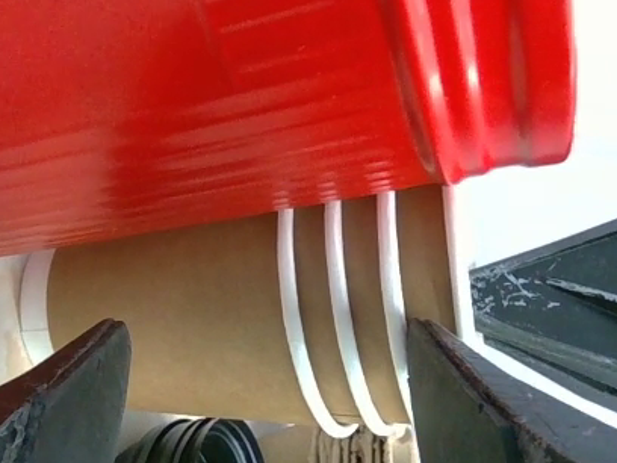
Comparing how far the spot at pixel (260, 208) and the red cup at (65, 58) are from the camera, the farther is the spot at pixel (260, 208).
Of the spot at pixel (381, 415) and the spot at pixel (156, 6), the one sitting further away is the spot at pixel (381, 415).
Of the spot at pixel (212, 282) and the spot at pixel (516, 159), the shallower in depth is the spot at pixel (516, 159).
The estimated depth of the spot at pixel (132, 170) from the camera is 111 millimeters.
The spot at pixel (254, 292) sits 159 millimeters from the camera.
